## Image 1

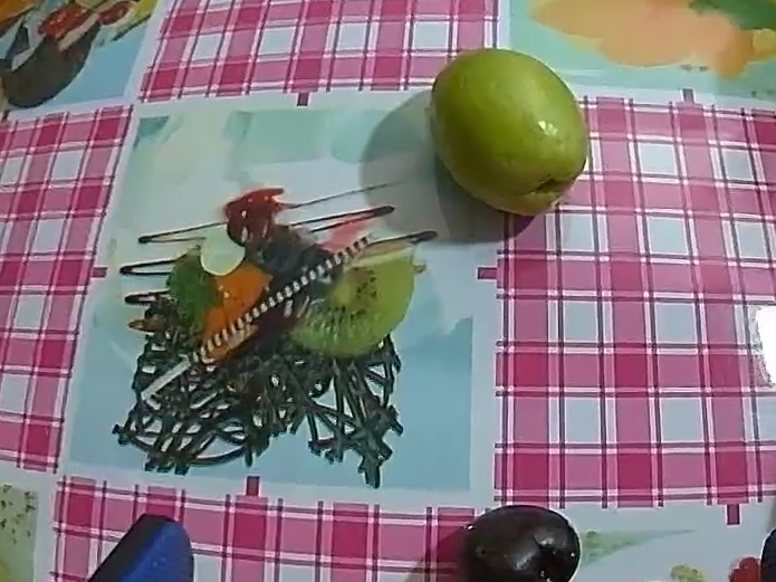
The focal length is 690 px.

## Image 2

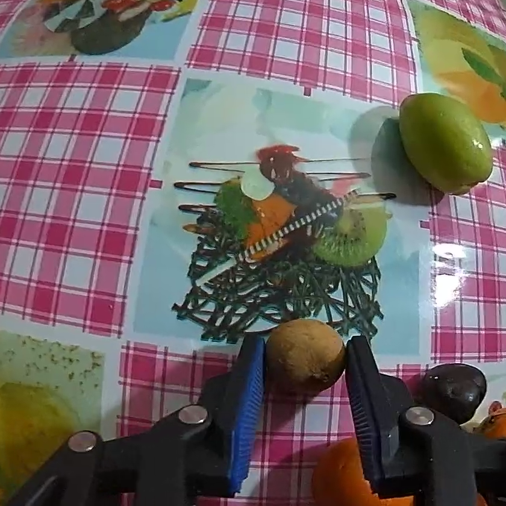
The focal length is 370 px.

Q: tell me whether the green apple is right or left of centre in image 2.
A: right
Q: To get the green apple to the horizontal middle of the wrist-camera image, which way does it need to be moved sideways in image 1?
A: left
